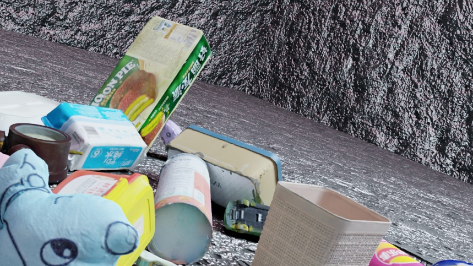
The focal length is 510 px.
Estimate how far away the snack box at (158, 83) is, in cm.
86.0
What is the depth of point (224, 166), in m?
0.692
